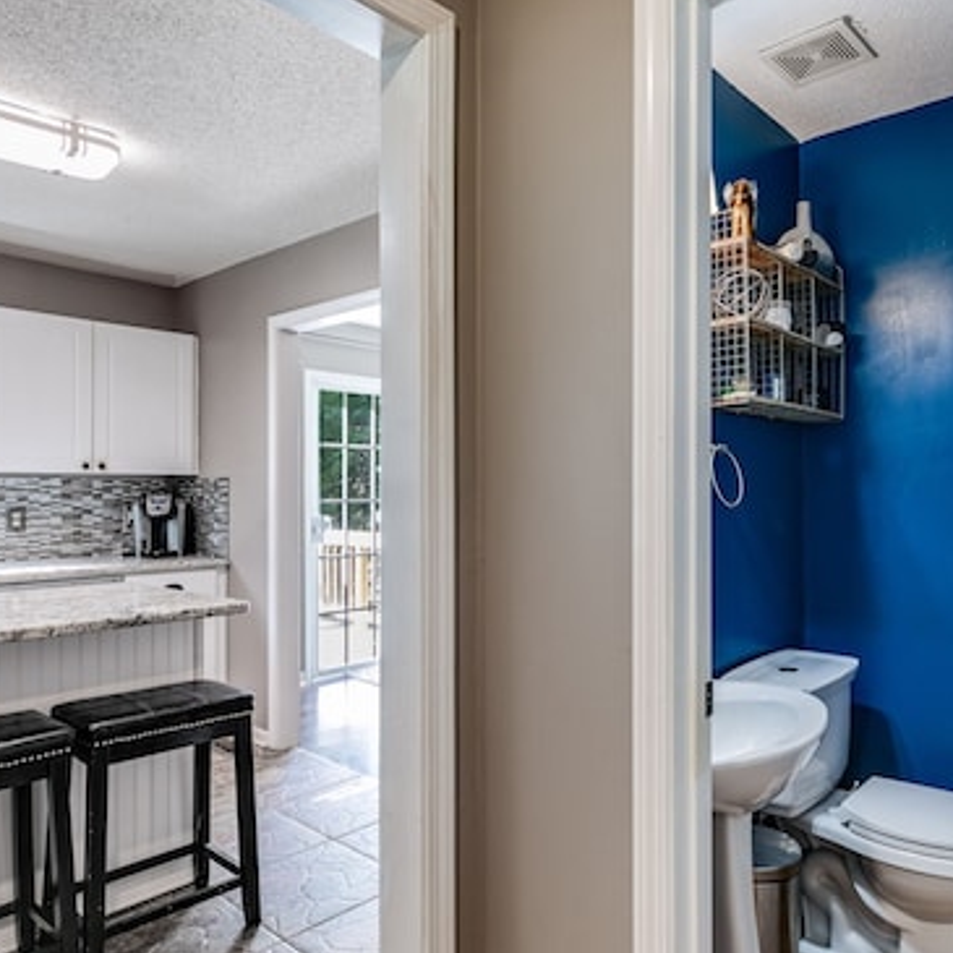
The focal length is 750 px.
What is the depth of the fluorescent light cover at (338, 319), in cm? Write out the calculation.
Edges: (300, 330), (380, 302)
Actual size ≈ 40.4 cm
Apparent size = √((380 − 300)² + (330 − 302)²) = 85 px
Distance = focal length × actual size / apparent size = 750 × 40.4 / 85 = 356.5 cm
